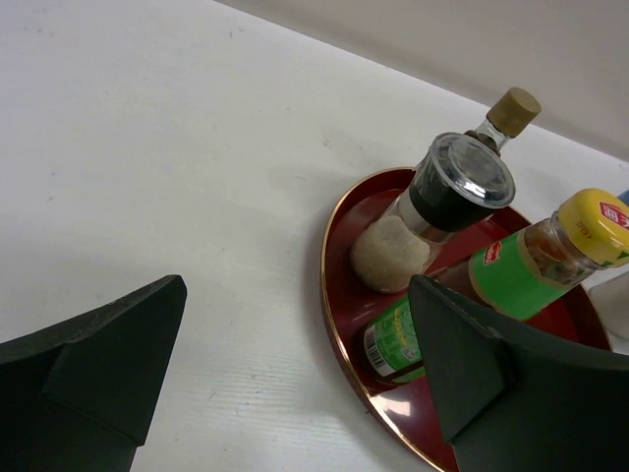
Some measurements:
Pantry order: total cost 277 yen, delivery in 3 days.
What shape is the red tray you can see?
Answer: The red tray is round.
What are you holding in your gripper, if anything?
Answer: I'm not holding anything.
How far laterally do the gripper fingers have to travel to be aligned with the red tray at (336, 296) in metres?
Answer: 0.029 meters to the right
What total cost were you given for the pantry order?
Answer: The total cost of the pantry order is 277 yen.
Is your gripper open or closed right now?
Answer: My gripper is open.
